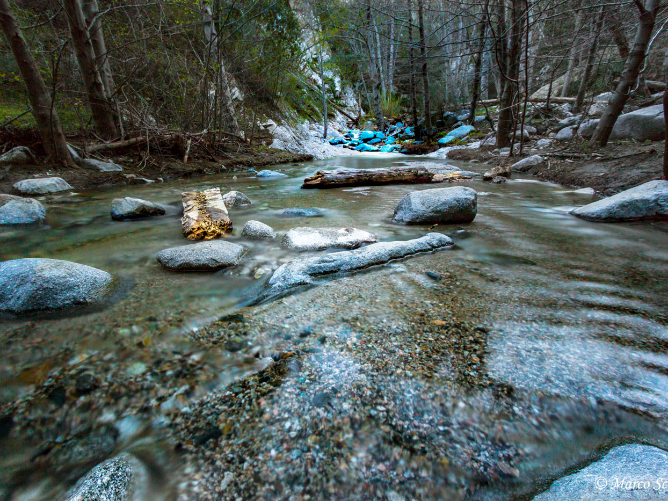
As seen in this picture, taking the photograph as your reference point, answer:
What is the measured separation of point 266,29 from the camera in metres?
10.1

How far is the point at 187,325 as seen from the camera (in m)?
1.48

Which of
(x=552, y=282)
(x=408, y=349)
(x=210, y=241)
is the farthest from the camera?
(x=210, y=241)

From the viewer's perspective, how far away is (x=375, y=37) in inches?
752

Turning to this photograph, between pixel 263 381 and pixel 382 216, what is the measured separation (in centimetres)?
261

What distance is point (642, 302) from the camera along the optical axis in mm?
1660

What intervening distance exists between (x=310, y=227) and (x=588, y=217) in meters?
2.83

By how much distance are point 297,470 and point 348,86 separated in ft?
105

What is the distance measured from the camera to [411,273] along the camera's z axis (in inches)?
79.7

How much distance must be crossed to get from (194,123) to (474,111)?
11.9 m

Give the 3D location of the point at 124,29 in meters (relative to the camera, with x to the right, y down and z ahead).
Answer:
(-4.91, -5.18, 6.99)

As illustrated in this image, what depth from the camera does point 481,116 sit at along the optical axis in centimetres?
1478

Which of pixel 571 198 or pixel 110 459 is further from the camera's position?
pixel 571 198

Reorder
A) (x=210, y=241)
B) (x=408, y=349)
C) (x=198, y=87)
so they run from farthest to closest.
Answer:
(x=198, y=87)
(x=210, y=241)
(x=408, y=349)

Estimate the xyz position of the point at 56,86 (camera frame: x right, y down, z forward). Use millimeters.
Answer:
(-4252, -2500, 4520)

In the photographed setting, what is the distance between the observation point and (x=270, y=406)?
3.37 ft

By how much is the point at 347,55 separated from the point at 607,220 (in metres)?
22.8

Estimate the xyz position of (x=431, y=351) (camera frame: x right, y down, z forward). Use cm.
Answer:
(40, 42, 128)

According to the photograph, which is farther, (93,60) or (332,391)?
(93,60)

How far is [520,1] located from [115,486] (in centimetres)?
930

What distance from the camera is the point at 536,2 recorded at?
401cm

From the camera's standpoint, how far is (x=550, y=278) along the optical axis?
1950 mm

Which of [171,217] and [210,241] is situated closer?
[210,241]
